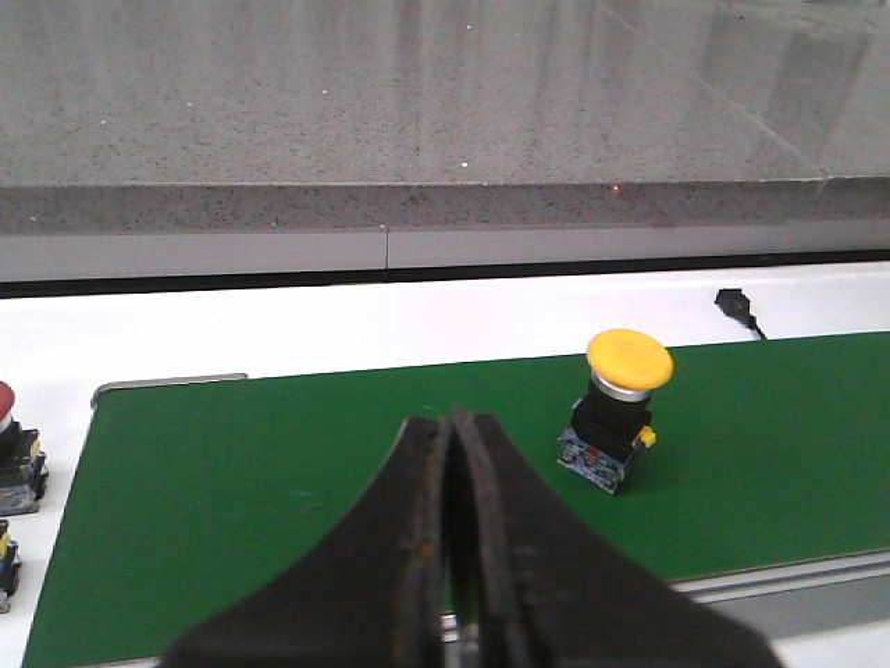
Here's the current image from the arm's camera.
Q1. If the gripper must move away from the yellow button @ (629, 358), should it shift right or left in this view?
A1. left

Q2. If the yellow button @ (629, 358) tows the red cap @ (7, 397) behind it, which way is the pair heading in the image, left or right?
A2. right

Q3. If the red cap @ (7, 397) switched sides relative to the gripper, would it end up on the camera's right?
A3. yes

